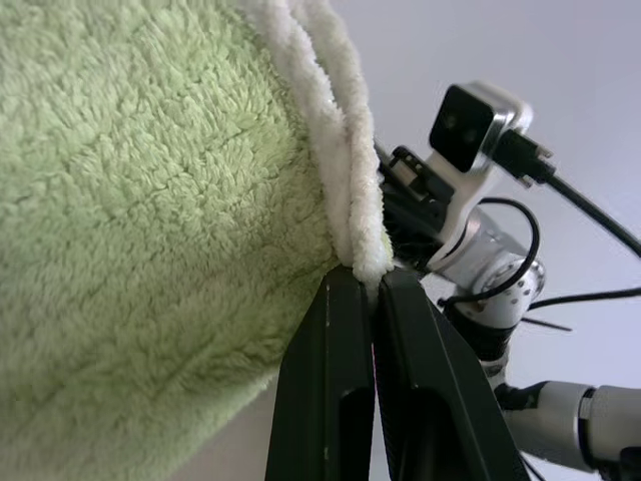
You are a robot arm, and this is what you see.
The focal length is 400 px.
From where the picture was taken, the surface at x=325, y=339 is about 0.07 metres away.
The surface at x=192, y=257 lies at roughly 0.09 metres from the camera.
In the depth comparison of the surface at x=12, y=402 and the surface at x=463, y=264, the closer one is the surface at x=12, y=402.
